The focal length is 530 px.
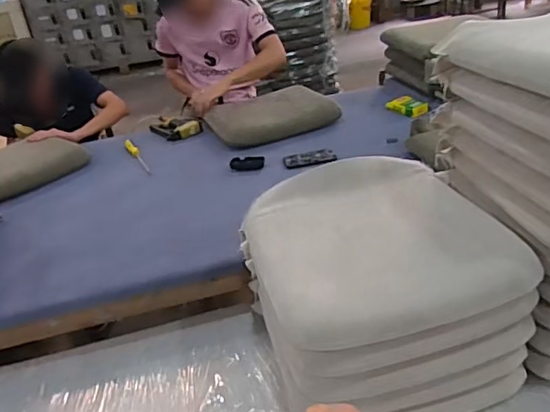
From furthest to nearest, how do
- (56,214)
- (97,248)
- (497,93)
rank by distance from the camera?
(56,214) > (97,248) > (497,93)

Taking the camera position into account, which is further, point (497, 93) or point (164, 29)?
point (164, 29)

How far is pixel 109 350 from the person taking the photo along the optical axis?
123.0cm

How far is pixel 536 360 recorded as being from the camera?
98.6 centimetres

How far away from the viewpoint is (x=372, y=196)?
43.21 inches

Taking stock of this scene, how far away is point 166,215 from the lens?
5.042 feet

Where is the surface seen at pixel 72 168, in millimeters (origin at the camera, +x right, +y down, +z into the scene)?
(-685, -126, 1782)

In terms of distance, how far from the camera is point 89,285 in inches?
52.89

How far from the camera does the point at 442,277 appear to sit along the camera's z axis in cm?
81.5

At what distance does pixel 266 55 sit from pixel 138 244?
3.908 feet

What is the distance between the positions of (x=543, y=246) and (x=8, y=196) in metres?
1.536

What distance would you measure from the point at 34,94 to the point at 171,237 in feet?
3.662

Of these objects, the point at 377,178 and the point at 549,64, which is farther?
the point at 377,178

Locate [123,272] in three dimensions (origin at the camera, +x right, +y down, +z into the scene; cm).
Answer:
(-38.9, 17.0, 135.6)

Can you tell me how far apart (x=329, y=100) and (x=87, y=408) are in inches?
51.87

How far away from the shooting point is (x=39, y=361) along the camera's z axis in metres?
1.239

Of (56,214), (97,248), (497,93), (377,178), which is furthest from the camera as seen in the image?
(56,214)

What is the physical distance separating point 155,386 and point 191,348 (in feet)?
0.418

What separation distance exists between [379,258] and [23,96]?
5.934 ft

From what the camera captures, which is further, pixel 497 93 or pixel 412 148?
pixel 412 148

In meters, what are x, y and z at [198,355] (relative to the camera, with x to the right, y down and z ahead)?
(-0.173, 0.339, 1.198)

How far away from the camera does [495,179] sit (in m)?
1.004

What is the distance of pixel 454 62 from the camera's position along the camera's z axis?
1001 mm
